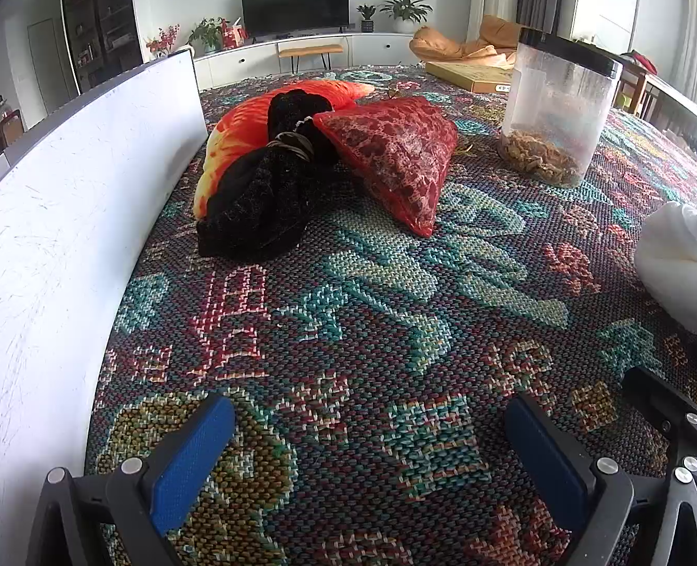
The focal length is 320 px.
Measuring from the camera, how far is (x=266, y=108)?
19.8 cm

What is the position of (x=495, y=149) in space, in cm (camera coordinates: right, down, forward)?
(12.8, -12.1, 24.6)

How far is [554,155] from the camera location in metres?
0.20

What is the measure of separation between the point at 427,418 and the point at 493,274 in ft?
0.27

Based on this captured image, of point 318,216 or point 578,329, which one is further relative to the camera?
point 318,216

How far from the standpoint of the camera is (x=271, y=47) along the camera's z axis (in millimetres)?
2034

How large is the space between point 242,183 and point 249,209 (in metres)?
0.01

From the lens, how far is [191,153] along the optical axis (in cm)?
24.9

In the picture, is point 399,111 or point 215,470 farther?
point 399,111

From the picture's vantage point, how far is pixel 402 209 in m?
0.17

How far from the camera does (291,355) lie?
125mm

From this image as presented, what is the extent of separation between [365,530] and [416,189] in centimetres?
15.5

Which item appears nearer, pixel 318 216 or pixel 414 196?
pixel 414 196

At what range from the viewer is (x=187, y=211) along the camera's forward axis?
0.646 feet

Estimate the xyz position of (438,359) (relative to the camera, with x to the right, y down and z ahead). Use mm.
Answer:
(35, 30, 120)

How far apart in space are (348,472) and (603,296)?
16.1cm

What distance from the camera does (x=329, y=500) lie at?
0.09 meters
